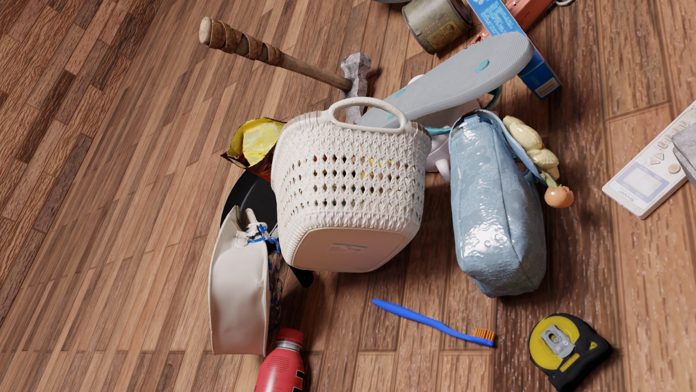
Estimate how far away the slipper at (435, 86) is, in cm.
60.9
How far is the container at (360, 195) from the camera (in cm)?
62.2
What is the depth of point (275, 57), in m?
0.772
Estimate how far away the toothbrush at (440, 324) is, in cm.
58.0
